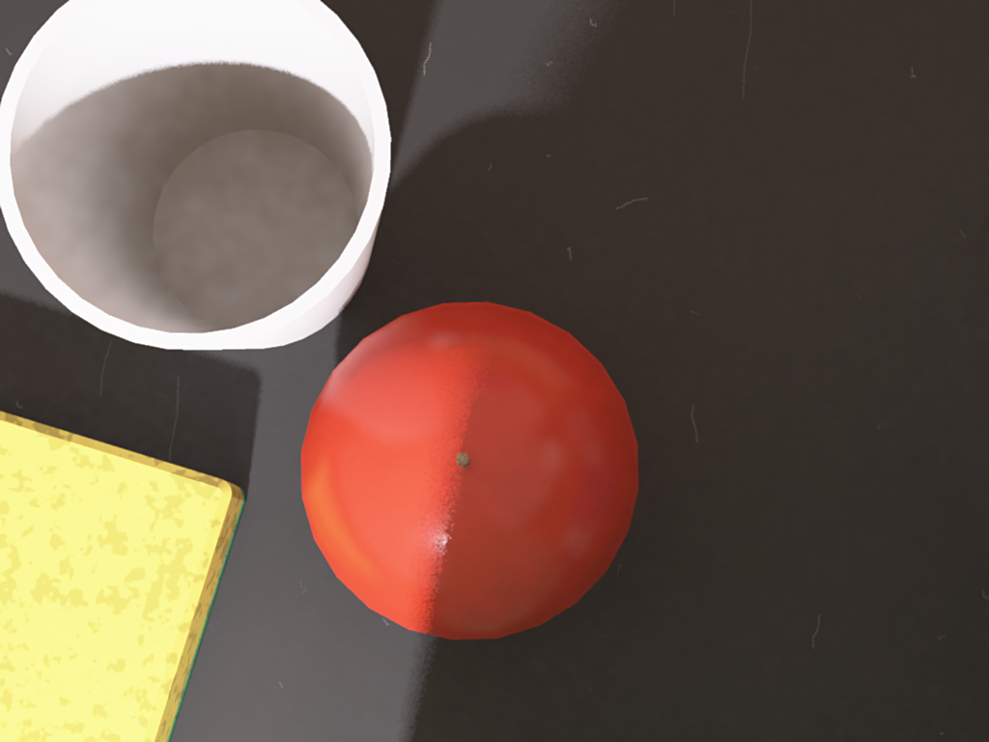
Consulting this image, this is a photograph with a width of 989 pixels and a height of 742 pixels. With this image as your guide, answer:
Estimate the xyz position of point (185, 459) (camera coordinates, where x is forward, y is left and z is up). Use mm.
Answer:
(639, 71, -20)

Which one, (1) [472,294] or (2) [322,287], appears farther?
(1) [472,294]

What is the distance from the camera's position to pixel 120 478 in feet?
1.993

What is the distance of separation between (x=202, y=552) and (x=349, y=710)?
5.6 cm

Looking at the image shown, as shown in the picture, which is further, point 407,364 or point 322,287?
point 407,364

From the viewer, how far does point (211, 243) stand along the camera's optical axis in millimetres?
639

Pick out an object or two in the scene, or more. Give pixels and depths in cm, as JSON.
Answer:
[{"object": "cup", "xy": [195, 167], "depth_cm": 64.1}]

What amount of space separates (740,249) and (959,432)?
6.6 cm

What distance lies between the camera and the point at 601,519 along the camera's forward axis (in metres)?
0.581

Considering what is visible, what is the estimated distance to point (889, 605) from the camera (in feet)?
2.072

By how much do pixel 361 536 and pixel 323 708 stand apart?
0.232 ft

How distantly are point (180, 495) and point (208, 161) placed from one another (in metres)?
0.083

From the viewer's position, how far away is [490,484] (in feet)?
1.867

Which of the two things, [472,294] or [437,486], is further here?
[472,294]

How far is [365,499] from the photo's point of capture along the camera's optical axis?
0.575 m

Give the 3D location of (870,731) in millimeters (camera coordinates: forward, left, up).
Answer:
(629, -86, -82)

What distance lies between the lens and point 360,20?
64.7cm

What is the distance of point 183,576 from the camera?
1.985 ft
